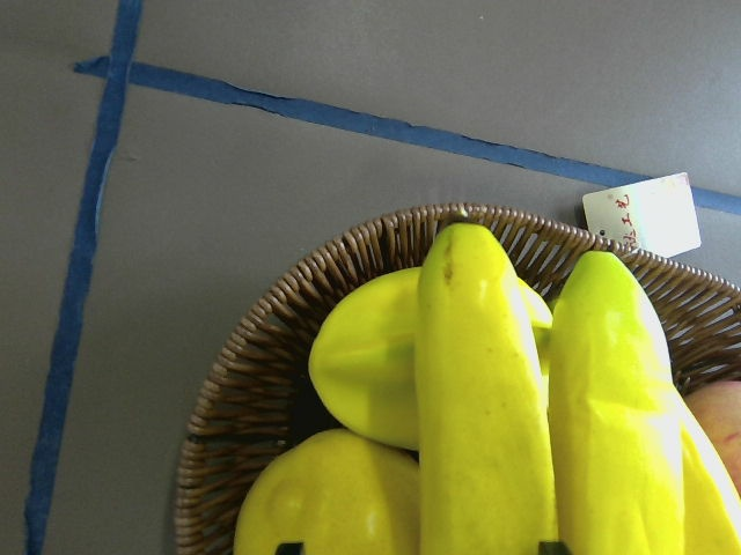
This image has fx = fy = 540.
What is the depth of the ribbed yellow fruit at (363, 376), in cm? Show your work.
Real span ≈ 5.7 cm
Endpoints: (363, 435), (365, 284)
Span in the image = √((365 − 363)² + (435 − 284)²) = 151 px
Depth = focal length × real span ÷ span in the image = 540 × 5.7 ÷ 151 = 20.4 cm
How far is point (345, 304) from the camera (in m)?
0.21
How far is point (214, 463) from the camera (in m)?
0.21
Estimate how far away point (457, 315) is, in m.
0.16
